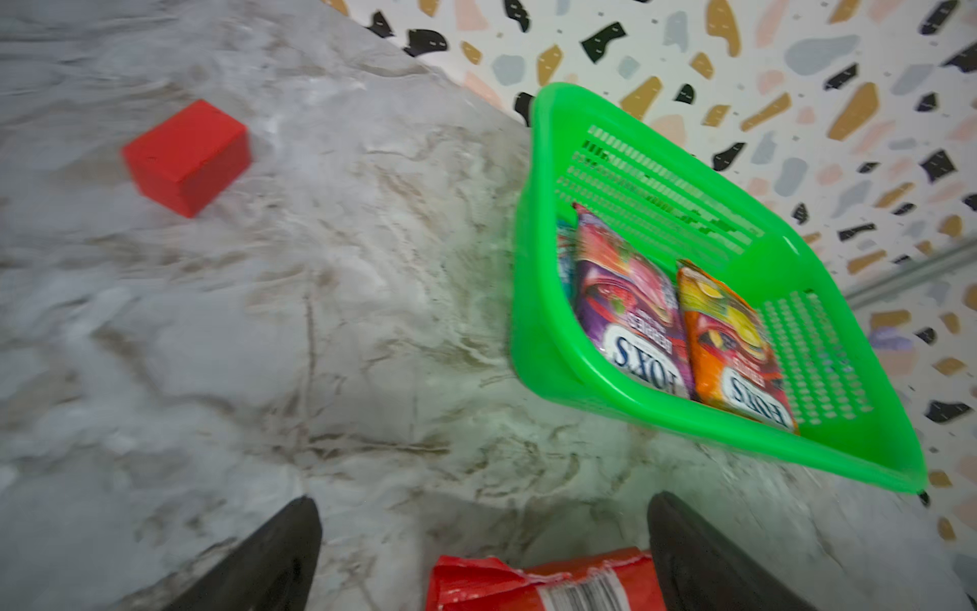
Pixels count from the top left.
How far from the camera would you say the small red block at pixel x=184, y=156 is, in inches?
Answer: roughly 7.1in
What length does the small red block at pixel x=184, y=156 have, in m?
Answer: roughly 0.062m
